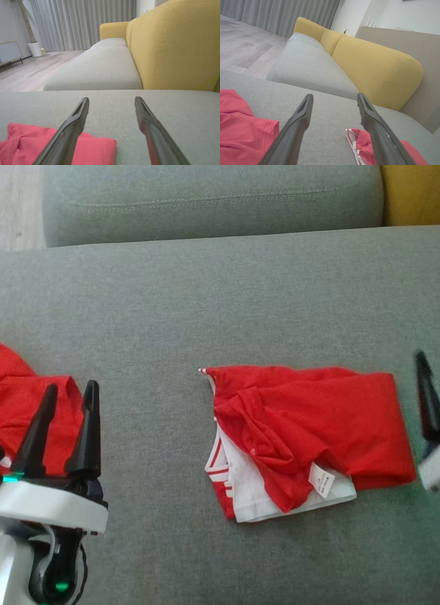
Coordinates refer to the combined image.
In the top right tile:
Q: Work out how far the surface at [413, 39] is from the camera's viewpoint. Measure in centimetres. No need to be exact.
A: 88
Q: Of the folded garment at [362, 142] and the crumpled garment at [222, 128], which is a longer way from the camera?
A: folded garment
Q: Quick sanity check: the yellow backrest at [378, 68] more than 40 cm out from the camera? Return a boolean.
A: true
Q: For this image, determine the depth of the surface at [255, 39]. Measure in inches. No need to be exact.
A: 80
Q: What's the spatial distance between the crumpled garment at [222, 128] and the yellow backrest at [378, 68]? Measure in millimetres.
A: 747
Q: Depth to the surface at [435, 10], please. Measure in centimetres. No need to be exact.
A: 101
